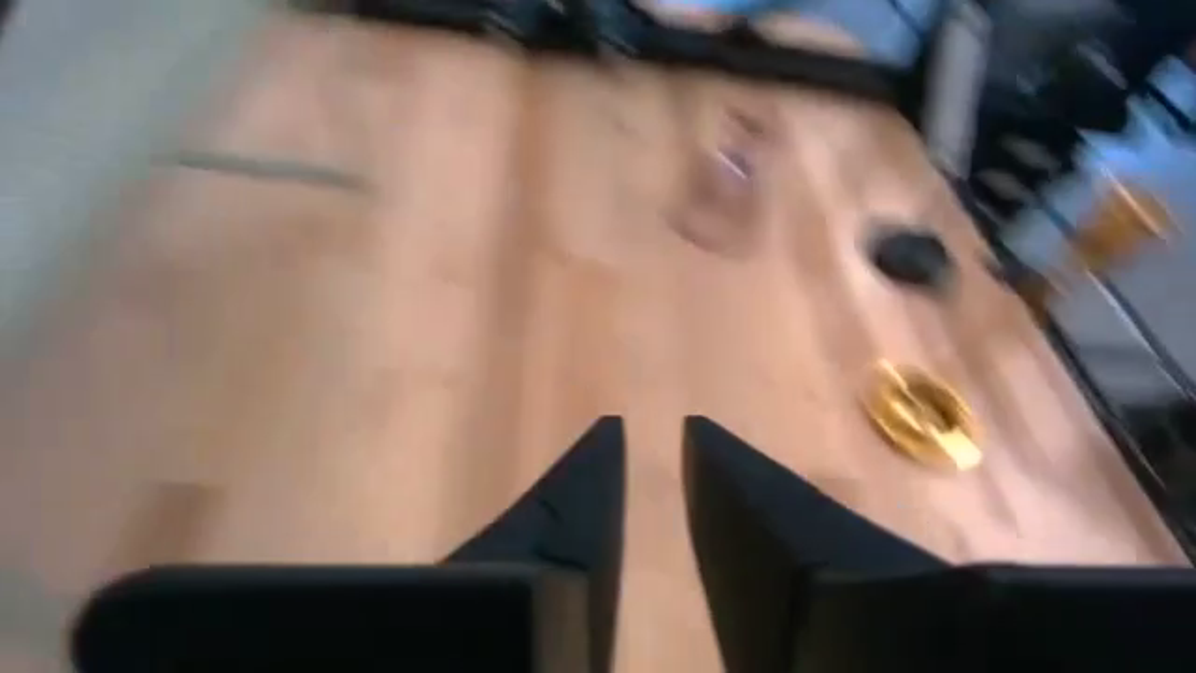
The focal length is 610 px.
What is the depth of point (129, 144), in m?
0.409
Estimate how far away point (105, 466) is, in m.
0.271
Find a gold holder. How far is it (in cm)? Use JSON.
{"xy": [920, 412], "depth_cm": 36.1}
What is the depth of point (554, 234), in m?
0.423
